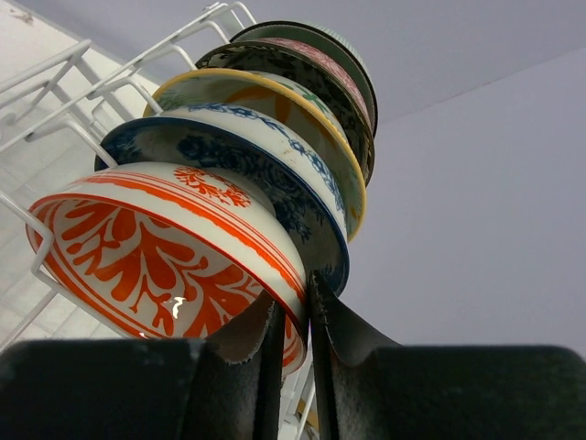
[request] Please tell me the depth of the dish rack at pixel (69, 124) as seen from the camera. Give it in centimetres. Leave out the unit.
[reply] 14
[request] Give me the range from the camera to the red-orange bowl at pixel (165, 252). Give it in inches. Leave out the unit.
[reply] 7
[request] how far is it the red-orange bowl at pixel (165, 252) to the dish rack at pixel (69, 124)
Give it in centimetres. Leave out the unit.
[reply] 7
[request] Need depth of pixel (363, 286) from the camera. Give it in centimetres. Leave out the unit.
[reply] 62
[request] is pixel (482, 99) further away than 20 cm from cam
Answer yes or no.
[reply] yes
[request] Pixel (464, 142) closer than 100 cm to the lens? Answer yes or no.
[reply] yes
